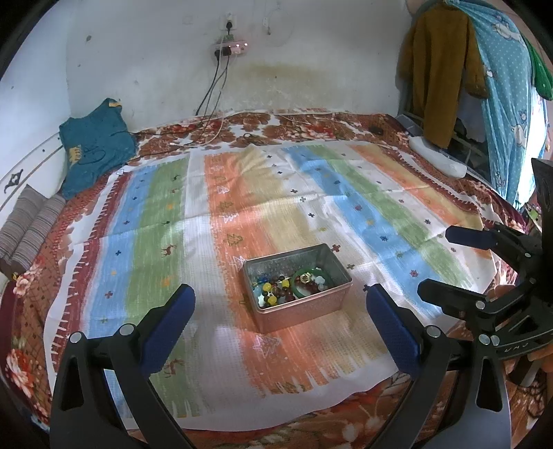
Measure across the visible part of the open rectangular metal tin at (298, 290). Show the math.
Actual size: about 11.3 cm
Endpoints: (288, 251), (307, 321)
Size in pixels = sqrt((307 - 288)^2 + (321 - 251)^2) = 73 px
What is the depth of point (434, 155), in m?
0.874
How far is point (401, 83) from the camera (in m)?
1.071
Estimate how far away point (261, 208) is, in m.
0.501
